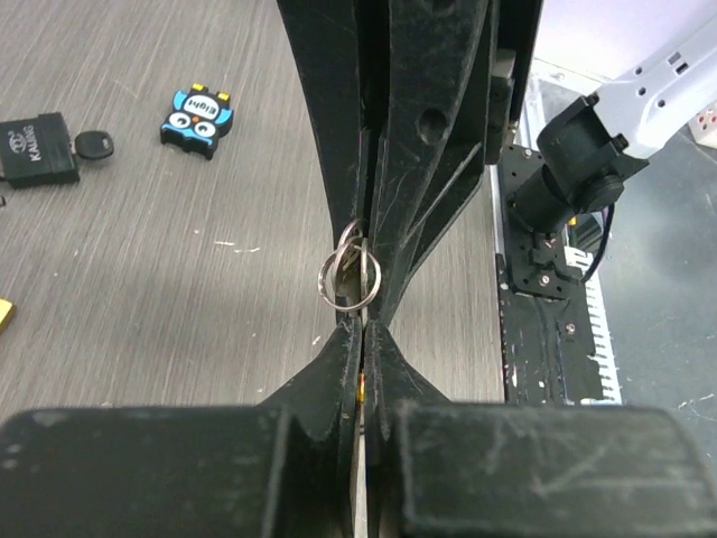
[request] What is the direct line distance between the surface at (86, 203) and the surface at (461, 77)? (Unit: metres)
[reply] 0.374
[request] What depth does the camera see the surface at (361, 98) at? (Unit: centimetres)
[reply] 13.3
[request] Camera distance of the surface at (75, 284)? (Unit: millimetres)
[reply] 366
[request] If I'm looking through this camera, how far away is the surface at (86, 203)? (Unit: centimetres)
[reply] 39.8
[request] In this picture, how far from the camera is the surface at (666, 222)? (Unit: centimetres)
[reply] 61.8
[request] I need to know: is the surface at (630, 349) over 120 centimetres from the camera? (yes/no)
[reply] no
